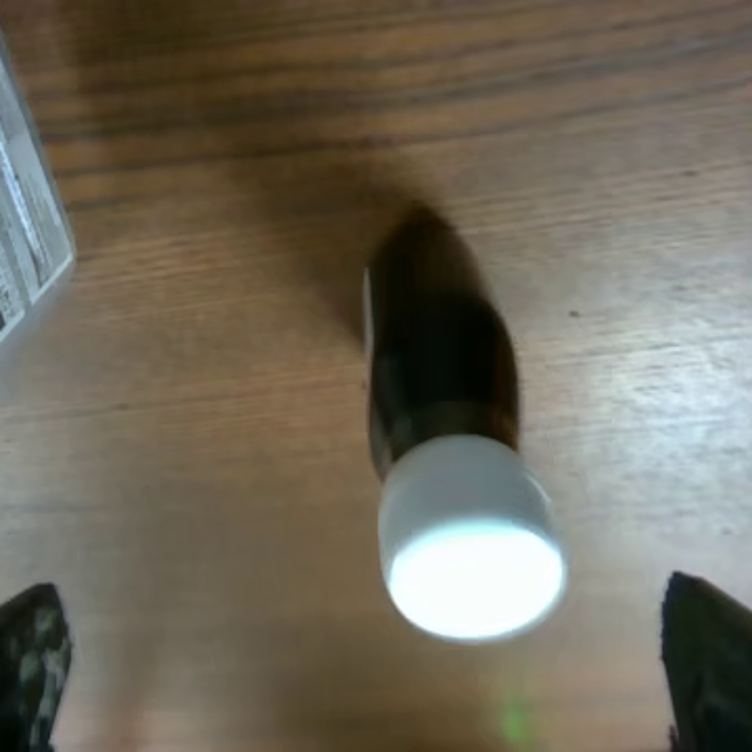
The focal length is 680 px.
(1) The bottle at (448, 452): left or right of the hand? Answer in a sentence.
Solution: The answer is right.
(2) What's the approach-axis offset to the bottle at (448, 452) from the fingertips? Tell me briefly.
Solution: 1.2 in in the pointing direction.
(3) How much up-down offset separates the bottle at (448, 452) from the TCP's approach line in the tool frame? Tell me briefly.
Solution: Should be 0.4 in up.
